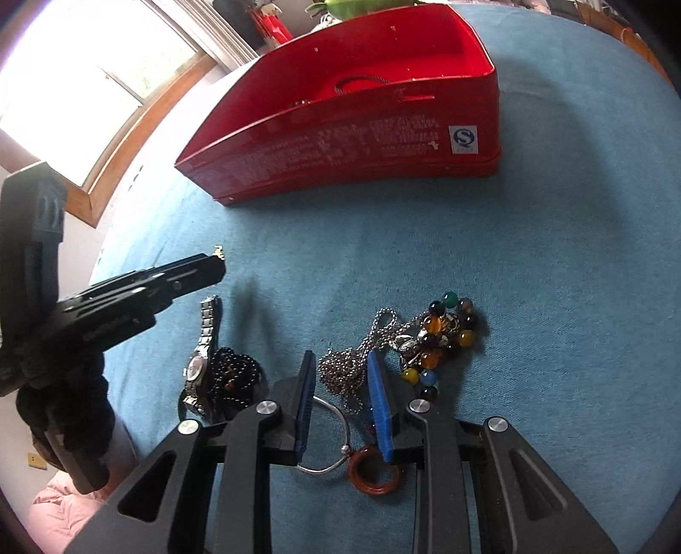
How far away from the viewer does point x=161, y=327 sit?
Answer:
Roughly 0.219 meters from the viewpoint.
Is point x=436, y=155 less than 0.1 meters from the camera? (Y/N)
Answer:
N
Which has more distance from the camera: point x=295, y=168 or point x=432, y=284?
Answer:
Point x=295, y=168, it's more distant.
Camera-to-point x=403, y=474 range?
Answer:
Looks like 0.101 meters.
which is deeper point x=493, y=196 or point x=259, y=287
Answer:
My answer is point x=259, y=287.
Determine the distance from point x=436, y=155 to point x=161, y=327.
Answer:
roughly 0.278 meters
